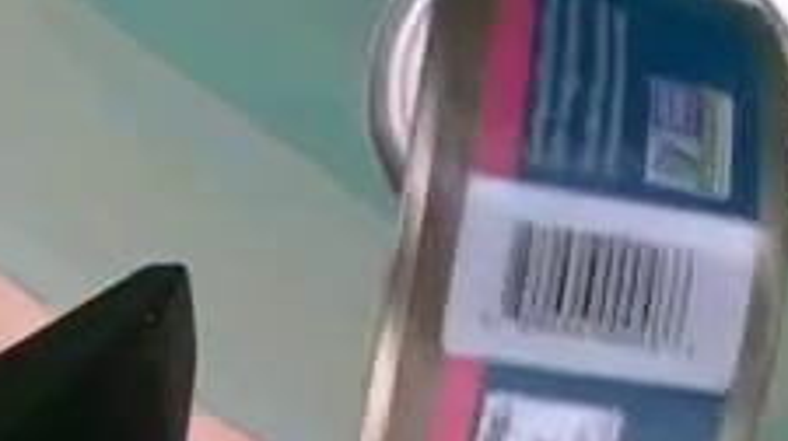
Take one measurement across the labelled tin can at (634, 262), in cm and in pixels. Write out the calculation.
Actual size ≈ 5.3 cm
Edge pixels: (402, 225), (782, 287)
Size in pixels = √((782 − 402)² + (287 − 225)²) = 385 px
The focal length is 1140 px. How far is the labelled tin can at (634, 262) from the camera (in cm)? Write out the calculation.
Depth = focal length × actual size / size in pixels = 1140 × 5.3 / 385 = 15.7 cm
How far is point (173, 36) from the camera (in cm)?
24.9
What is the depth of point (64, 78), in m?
0.261
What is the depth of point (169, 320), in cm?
9.6
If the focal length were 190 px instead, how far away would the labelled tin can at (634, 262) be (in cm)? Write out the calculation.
Depth = focal length × actual size / size in pixels = 190 × 5.3 / 385 = 2.6 cm
